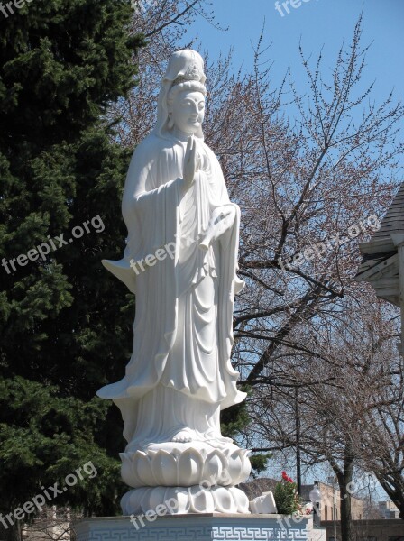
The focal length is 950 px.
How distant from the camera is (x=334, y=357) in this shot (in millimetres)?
14469

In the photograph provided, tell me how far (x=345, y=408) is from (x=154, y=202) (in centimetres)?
784

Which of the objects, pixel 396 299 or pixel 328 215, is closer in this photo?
pixel 396 299

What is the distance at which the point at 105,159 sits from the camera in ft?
43.2

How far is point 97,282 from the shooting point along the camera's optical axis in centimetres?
1276

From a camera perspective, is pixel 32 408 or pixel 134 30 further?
pixel 134 30

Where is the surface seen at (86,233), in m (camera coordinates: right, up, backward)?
(-1.62, 0.51, -13.31)

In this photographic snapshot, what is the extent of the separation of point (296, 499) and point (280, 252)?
21.8 feet

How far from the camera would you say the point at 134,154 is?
8.27 metres

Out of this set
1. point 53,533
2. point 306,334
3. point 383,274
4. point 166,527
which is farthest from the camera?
point 53,533

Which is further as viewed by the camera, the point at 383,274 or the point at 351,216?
the point at 351,216

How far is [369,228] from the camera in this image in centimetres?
1477

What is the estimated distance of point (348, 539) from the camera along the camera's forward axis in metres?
18.0

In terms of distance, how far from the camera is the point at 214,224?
800 cm

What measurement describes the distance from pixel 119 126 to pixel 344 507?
8509 mm

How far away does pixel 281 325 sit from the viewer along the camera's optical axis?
14641 mm

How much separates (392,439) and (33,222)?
705 cm

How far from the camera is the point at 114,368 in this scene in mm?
12742

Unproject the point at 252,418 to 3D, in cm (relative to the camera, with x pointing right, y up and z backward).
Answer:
(79, -234, -1500)

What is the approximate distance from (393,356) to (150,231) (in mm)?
8897

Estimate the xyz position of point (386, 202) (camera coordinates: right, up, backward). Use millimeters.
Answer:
(2971, 1097, -15328)

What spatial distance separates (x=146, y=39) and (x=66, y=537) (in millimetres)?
10145

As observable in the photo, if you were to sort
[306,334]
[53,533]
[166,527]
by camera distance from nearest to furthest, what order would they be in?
[166,527], [306,334], [53,533]
